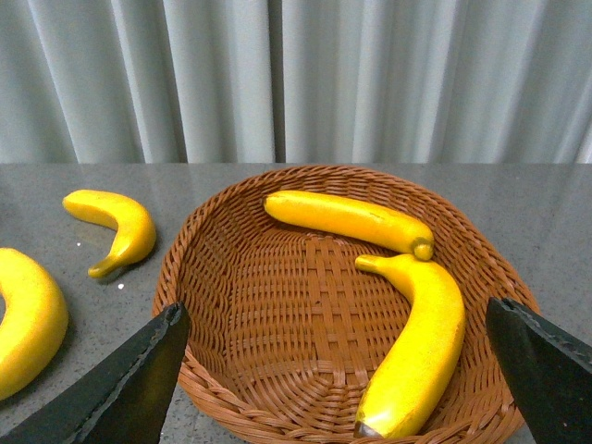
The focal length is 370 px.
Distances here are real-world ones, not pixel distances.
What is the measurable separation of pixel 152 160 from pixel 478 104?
0.568 m

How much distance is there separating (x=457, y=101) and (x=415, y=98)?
74 millimetres

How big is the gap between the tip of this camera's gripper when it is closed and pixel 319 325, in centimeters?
20.4

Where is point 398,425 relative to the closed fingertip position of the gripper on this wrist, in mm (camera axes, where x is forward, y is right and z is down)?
(87, 44, 80)

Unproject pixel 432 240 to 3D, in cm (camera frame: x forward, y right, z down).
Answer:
(32.2, 11.9, 1.2)

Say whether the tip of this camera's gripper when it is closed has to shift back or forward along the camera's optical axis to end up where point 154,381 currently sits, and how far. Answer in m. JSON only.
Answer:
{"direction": "back", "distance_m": 0.020}

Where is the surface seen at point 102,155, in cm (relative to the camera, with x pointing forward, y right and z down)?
(64.4, -34.2, -12.4)

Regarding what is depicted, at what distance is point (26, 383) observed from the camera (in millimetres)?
253

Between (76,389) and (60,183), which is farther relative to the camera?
(60,183)

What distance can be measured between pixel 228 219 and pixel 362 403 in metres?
0.226

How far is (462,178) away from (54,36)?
644mm

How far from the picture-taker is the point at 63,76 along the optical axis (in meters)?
0.554

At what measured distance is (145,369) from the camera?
0.076m

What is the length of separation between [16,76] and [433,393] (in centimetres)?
72.9

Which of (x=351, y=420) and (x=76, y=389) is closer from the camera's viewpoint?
(x=76, y=389)

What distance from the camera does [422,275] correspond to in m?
0.292

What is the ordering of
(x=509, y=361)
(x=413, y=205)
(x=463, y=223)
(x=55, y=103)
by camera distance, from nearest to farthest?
(x=509, y=361) → (x=463, y=223) → (x=413, y=205) → (x=55, y=103)

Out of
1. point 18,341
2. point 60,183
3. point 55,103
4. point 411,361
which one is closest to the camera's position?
point 411,361

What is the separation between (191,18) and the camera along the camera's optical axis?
539 millimetres

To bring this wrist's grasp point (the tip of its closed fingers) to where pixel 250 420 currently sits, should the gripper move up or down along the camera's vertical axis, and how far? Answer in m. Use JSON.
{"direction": "down", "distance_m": 0.065}

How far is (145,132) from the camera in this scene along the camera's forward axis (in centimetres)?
61.3

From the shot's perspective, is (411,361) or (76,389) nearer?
(76,389)

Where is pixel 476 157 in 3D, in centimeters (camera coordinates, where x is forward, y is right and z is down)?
(66.6, 32.8, -12.5)

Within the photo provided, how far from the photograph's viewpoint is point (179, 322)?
0.307 feet

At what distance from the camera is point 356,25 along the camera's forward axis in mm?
554

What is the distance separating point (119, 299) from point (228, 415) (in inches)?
8.57

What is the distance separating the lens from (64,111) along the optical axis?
0.582 meters
